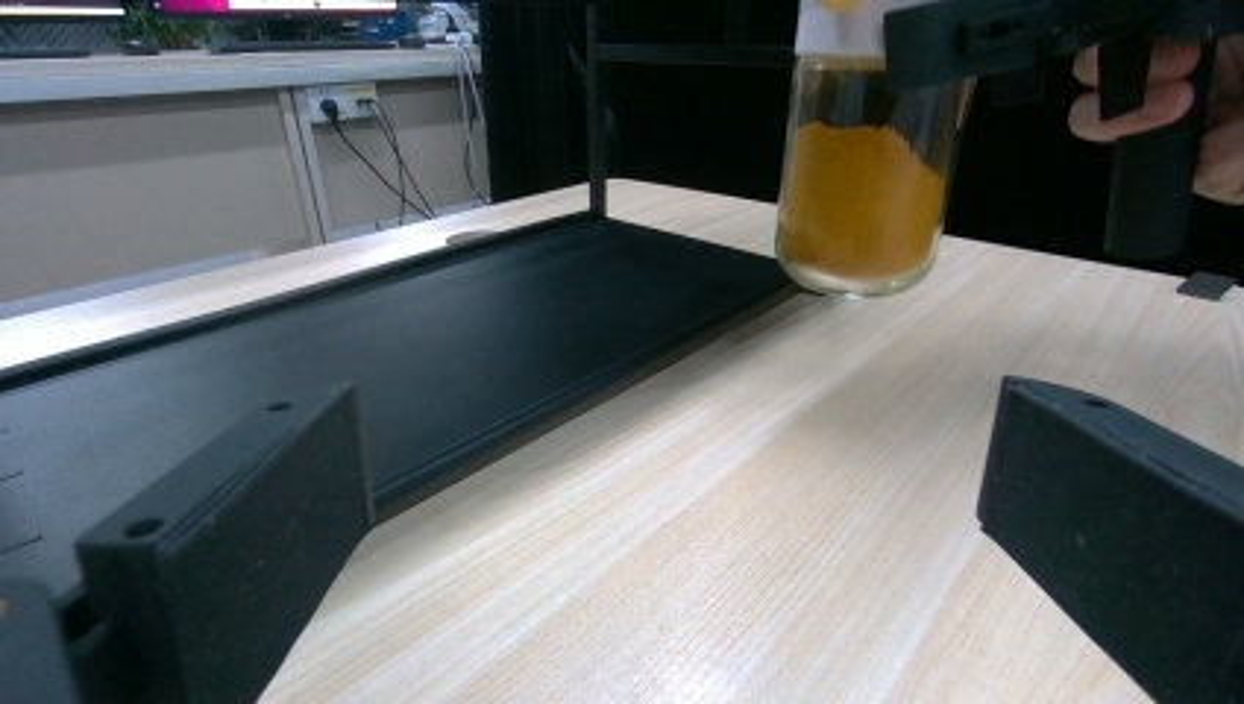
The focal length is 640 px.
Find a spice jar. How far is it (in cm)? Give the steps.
Pixel: (869, 136)
Edges: (786, 138), (952, 155)
Size in pixels = √((952 - 786)² + (155 - 138)²) = 167 px
True size ≈ 5.4 cm
Distance = focal length × true size / size in pixels = 640 × 5.4 / 167 = 20.7 cm
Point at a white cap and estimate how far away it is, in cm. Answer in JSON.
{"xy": [822, 36], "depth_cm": 19.8}
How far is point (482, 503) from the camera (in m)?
0.22
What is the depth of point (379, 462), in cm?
23.2
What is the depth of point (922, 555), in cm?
19.7
